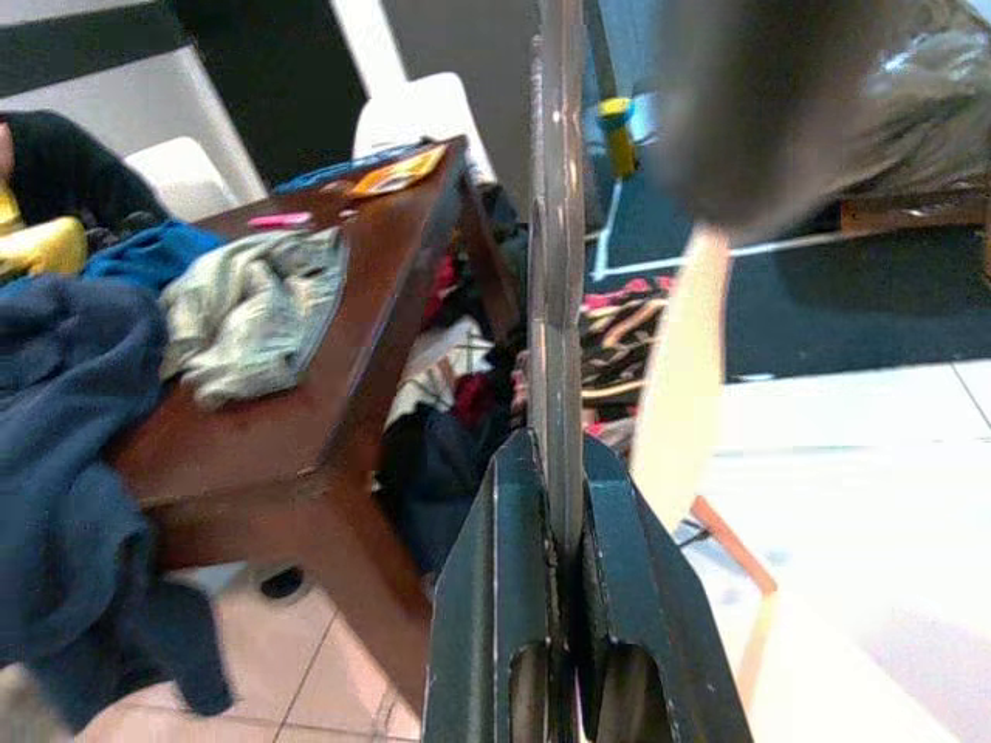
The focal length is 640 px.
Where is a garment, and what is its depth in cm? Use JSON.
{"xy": [250, 310], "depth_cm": 47.9}
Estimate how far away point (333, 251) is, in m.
0.601
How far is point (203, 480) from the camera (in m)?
0.349
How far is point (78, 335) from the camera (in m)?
0.463
